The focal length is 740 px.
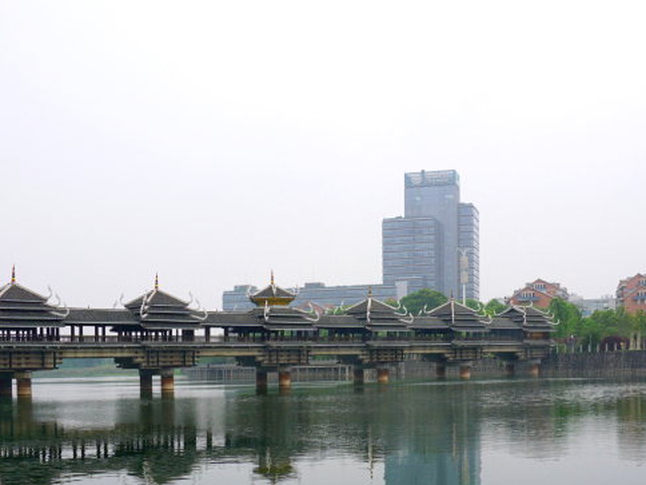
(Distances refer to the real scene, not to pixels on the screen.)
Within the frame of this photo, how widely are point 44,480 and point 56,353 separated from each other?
130 feet

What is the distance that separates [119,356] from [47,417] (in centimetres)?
1609

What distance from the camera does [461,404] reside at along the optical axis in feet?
163

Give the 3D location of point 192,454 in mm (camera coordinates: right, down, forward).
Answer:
(-4953, 8151, 28534)

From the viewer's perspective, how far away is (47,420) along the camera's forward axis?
4556 cm

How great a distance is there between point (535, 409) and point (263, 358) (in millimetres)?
32190

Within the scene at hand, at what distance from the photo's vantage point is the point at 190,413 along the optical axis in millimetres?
48305

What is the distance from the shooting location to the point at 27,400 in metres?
59.5

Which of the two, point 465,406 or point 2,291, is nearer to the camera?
point 465,406

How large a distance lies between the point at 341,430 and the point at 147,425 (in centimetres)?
1190

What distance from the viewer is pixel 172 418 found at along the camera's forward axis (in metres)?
44.5

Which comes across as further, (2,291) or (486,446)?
(2,291)

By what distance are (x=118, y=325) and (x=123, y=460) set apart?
37490 mm

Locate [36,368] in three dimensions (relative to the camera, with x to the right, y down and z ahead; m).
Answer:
(-22.78, 10.10, 60.97)

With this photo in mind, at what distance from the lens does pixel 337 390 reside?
7563 cm

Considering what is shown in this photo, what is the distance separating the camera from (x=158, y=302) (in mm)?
64898

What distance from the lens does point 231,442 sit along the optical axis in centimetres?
3180

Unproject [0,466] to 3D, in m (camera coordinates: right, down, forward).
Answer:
(-11.22, 7.87, 26.55)

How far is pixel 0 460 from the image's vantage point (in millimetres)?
28232

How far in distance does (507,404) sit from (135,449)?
2728 centimetres

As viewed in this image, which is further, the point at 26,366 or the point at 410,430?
the point at 26,366

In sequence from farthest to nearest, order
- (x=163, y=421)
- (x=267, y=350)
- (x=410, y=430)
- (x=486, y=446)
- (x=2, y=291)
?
(x=267, y=350)
(x=2, y=291)
(x=163, y=421)
(x=410, y=430)
(x=486, y=446)

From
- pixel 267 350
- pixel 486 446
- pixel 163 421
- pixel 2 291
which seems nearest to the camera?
pixel 486 446
